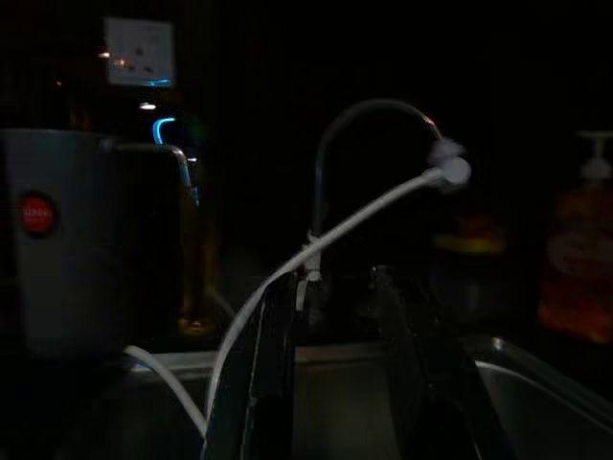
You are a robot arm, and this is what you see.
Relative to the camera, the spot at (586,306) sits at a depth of 0.508 metres.
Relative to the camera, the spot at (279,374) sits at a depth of 0.068 metres.
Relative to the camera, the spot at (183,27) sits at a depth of 0.518 metres.
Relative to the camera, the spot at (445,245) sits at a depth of 0.582 metres.
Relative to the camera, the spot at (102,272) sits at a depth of 0.429 metres.
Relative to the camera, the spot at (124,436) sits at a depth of 0.391 metres.
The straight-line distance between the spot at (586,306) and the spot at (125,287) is 0.581 metres.
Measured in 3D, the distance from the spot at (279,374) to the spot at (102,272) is 0.426 metres.
